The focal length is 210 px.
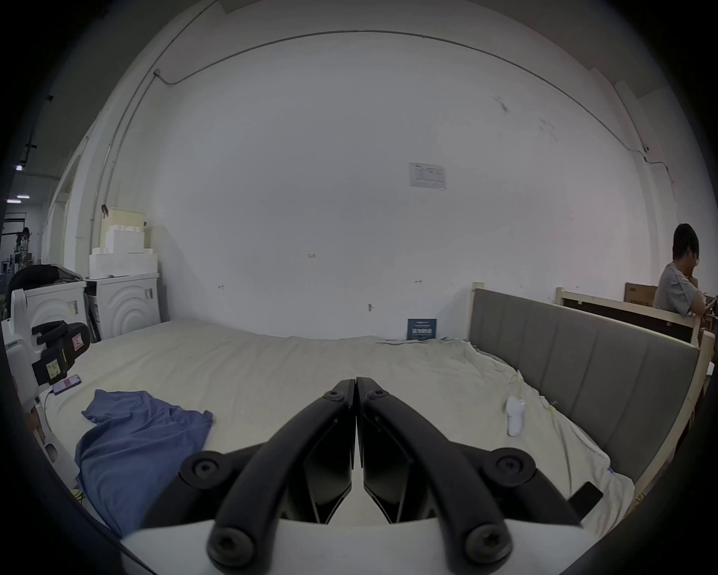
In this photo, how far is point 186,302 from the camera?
49.53 inches

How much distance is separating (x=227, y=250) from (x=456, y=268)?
1451mm

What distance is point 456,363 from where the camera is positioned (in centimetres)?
79.7

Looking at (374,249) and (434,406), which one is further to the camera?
(374,249)

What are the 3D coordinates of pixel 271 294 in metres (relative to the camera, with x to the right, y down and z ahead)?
(-0.533, 0.041, 1.224)

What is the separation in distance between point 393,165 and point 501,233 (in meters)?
0.798

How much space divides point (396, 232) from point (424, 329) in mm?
587

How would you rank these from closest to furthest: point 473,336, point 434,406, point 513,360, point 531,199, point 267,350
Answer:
1. point 434,406
2. point 513,360
3. point 267,350
4. point 473,336
5. point 531,199

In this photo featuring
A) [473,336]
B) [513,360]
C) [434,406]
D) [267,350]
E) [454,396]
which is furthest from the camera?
[473,336]

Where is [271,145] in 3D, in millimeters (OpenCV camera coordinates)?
(-582, -947, 1130)

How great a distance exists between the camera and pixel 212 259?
121.9 cm

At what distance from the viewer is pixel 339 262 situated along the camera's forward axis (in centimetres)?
119.4

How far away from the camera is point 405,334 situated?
1.217 metres

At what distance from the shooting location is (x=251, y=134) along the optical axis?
1121 millimetres

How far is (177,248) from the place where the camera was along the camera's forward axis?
4.014 ft

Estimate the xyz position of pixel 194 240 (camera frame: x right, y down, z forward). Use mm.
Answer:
(-1192, -346, 1211)

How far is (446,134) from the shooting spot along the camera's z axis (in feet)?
3.554

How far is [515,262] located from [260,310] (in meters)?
1.675

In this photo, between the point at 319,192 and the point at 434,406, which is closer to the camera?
the point at 434,406

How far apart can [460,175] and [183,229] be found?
197.9 centimetres

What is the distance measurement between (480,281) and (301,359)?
3.601ft

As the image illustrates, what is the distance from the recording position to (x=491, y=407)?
0.479 metres

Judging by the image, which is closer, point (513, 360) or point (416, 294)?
point (513, 360)
